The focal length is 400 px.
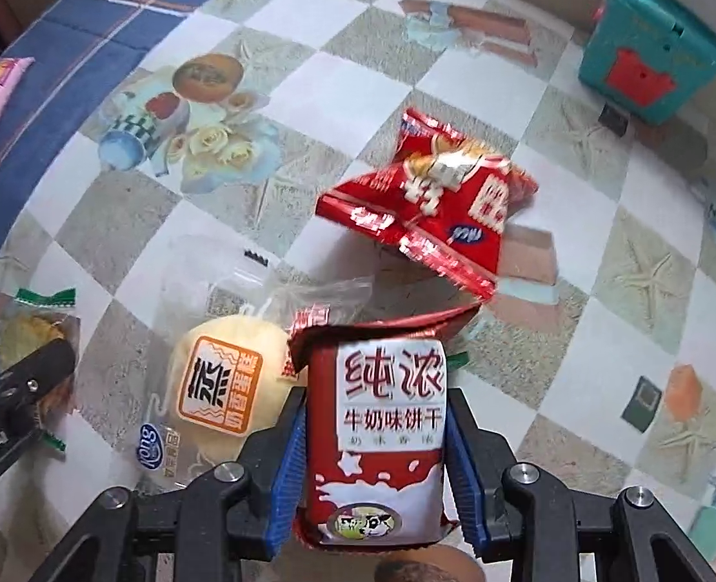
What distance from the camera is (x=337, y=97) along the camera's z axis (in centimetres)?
19.9

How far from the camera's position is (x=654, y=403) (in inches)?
6.00

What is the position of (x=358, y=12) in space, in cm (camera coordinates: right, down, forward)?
(-0.1, -18.8, 22.1)

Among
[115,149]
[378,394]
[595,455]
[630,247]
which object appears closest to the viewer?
[378,394]

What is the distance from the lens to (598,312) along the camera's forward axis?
0.166m

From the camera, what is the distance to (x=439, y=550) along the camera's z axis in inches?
5.55

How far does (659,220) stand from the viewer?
178 millimetres

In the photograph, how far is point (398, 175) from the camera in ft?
0.455

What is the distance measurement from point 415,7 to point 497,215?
190 millimetres

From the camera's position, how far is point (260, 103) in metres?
0.199

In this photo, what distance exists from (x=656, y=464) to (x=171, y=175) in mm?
294

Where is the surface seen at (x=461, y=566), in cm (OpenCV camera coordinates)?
(4.4, 12.0, 13.8)

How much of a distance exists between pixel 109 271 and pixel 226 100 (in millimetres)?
114

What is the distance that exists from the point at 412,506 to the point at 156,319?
0.455ft

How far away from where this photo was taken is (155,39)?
8.72 inches

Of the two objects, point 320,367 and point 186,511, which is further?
point 320,367

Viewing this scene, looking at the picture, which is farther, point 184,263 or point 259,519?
point 184,263

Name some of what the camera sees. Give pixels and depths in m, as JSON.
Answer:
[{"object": "teal box", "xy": [652, 46], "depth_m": 0.143}, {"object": "red-and-white milk biscuit packet", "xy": [378, 433], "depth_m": 0.098}, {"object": "cracker packet", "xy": [36, 330], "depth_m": 0.152}, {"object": "crumpled red snack packet", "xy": [429, 200], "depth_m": 0.140}, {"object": "round pale bun", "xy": [229, 388], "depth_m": 0.121}]
